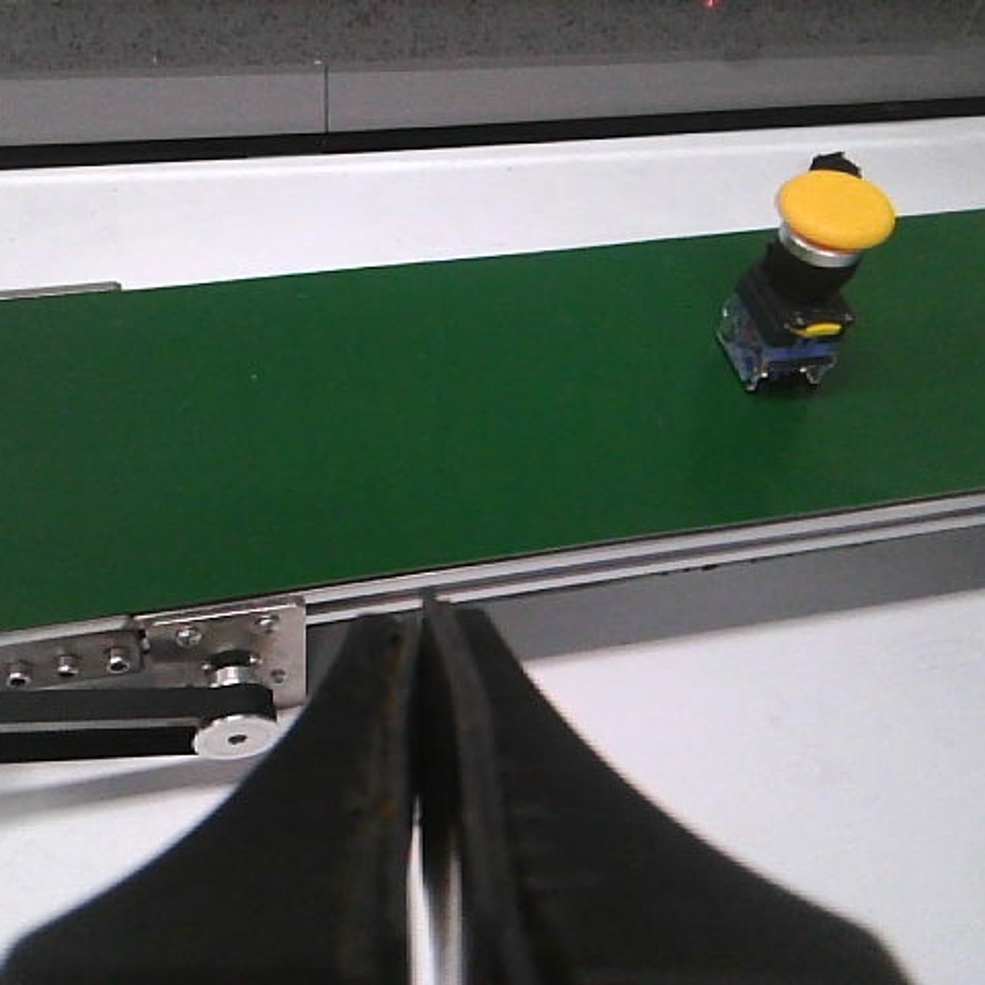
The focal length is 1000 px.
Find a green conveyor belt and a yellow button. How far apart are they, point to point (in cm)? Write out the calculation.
Green conveyor belt: at (173, 446), depth ≈ 35.0 cm
Yellow button: at (834, 210), depth ≈ 33.1 cm
Difference in the image plane ≈ 23.4 cm
Depth difference = 35.0 - 33.1 = 1.9 cm
Total distance = √(difference in the image plane² + depth difference²) = √(23.4² + 1.9²) = 23.5 cm
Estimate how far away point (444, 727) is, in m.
0.097
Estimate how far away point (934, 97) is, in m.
0.640
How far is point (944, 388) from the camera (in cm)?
38.9
